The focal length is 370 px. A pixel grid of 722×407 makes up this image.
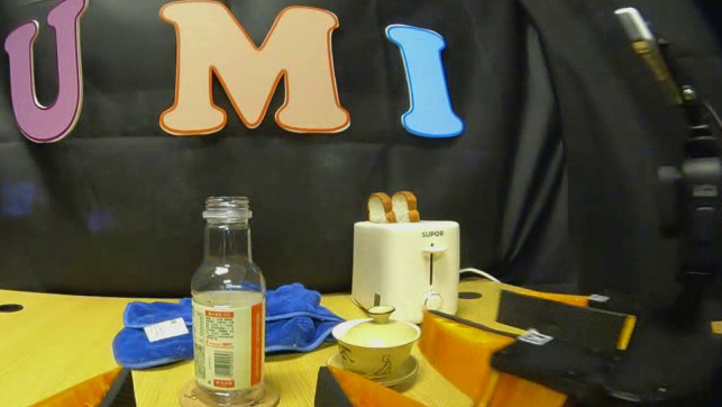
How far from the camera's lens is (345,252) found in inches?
27.11

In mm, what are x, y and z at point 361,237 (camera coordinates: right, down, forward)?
(1, 65, 612)

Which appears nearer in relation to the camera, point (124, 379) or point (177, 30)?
point (124, 379)

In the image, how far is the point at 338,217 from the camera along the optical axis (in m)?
0.679

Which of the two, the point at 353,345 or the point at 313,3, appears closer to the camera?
the point at 353,345

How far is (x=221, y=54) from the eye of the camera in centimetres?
57.1

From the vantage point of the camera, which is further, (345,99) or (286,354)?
(345,99)

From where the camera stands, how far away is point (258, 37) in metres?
0.605

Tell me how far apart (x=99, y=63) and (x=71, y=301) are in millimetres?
531

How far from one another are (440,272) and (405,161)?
298mm

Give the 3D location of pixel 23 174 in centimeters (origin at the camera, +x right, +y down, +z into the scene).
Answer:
(-62.3, -7.4, 45.3)

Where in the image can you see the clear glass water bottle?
(227,313)

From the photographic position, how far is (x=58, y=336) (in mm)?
327

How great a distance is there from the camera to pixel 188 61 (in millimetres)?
548

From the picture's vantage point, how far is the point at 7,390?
170 mm

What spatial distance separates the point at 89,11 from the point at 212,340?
2.399 feet

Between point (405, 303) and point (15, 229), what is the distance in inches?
28.73

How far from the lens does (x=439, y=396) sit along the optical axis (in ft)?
0.998
